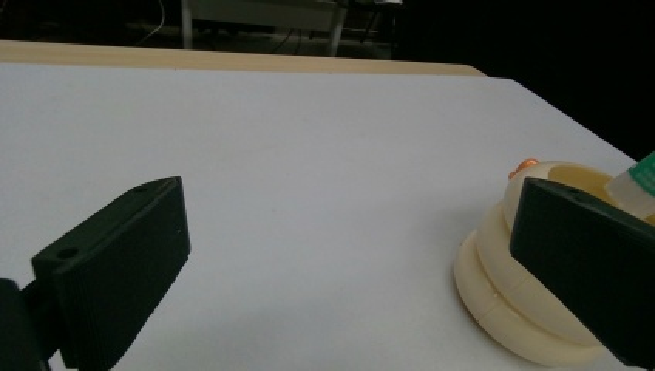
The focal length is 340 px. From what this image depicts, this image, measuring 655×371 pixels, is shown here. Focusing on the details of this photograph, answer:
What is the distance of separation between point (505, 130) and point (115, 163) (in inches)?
18.18

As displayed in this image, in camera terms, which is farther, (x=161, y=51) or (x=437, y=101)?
(x=437, y=101)

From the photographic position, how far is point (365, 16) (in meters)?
2.238

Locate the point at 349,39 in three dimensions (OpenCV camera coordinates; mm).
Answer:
(155, -1021, 2333)

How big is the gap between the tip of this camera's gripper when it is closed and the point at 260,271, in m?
0.126

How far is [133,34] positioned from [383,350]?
68.82 inches

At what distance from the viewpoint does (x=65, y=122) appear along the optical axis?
0.274 meters

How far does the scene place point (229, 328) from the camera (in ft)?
0.612

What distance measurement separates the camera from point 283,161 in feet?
0.991

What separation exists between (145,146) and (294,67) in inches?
10.87

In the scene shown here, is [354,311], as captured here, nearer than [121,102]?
Yes

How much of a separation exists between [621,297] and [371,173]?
254 mm

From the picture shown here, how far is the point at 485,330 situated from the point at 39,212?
0.962 ft

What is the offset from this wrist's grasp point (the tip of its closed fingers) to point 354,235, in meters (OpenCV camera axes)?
(0.011, 0.031, 0.144)

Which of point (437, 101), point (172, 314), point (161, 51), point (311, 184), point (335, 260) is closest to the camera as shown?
point (172, 314)

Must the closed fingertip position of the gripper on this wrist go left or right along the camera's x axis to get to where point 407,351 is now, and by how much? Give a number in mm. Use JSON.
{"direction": "right", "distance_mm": 38}

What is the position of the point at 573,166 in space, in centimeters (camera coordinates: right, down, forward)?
(15.7, -1.3, 21.3)

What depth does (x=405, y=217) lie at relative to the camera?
286 millimetres

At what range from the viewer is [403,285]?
23.5cm

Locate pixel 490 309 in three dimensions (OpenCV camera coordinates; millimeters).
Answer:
(101, 77, 206)

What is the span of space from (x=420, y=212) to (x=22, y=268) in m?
0.275

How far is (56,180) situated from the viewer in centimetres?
23.0

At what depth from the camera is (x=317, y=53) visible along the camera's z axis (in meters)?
2.045

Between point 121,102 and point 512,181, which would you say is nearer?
point 512,181

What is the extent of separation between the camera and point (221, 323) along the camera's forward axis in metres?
0.187

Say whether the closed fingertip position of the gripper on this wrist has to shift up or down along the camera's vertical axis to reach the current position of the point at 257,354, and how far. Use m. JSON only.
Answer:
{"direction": "down", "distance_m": 0.083}

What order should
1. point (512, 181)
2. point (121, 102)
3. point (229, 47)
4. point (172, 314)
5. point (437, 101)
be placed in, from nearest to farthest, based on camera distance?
point (172, 314), point (512, 181), point (121, 102), point (437, 101), point (229, 47)
